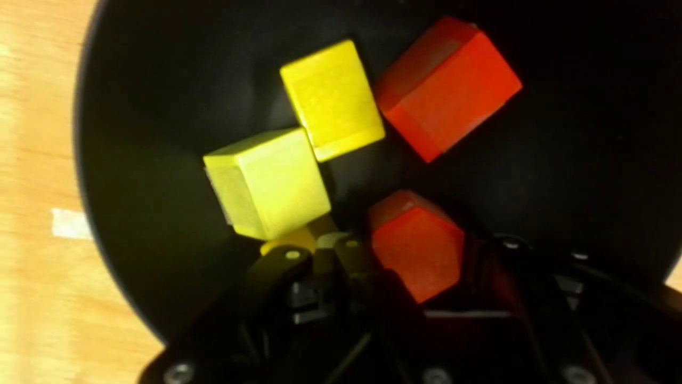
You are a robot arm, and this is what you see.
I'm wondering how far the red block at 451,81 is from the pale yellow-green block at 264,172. around 7.3 cm
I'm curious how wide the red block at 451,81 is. around 4.2 cm
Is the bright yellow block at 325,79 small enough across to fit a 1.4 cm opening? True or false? false
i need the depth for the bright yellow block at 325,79 around 14.6 cm
